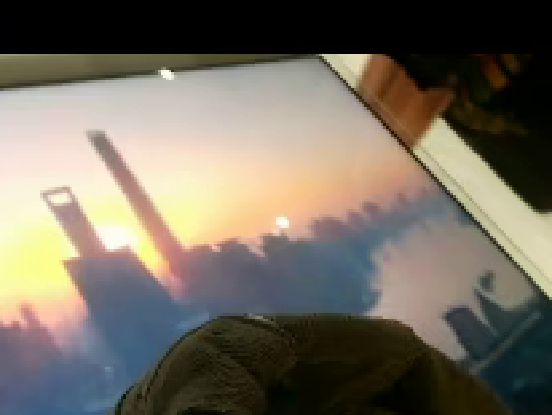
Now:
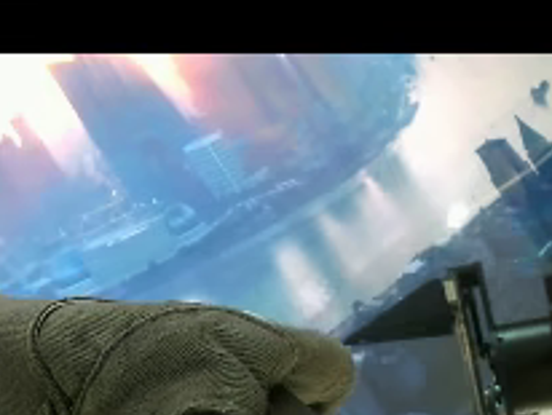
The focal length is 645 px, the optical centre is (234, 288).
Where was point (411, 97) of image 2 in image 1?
[372, 287]
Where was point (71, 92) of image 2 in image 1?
[75, 283]
